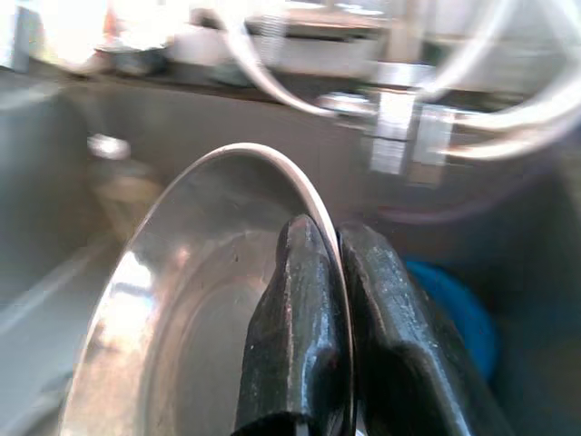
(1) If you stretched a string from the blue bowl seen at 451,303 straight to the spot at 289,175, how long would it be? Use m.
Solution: 0.326 metres or so.
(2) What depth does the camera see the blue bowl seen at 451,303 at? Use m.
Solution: Estimated at 0.372 metres.
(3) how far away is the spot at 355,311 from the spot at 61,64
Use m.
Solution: It's about 0.549 metres.
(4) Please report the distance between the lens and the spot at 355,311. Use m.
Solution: About 0.069 metres.
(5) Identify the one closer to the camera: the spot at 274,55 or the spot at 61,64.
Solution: The spot at 274,55.
